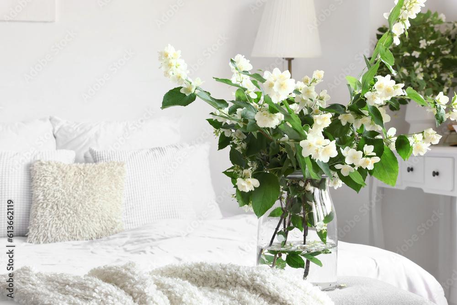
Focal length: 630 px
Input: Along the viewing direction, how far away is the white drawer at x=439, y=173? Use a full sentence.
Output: By my estimate, the white drawer at x=439, y=173 is 2.65 metres from the camera.
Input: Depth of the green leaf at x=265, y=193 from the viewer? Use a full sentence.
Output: The green leaf at x=265, y=193 is at a depth of 1.49 metres.
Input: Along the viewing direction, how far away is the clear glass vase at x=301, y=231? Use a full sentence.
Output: The camera sees the clear glass vase at x=301, y=231 at a depth of 1.55 metres.
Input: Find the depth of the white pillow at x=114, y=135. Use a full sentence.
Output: The depth at the white pillow at x=114, y=135 is 2.80 metres.
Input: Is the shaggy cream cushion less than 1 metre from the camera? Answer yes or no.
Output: no
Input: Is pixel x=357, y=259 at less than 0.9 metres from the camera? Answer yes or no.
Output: no
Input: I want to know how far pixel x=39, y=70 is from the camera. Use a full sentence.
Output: The range from the camera to pixel x=39, y=70 is 2.91 metres.
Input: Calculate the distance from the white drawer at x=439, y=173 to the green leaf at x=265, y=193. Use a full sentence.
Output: A straight line from the white drawer at x=439, y=173 to the green leaf at x=265, y=193 would be 1.41 metres long.
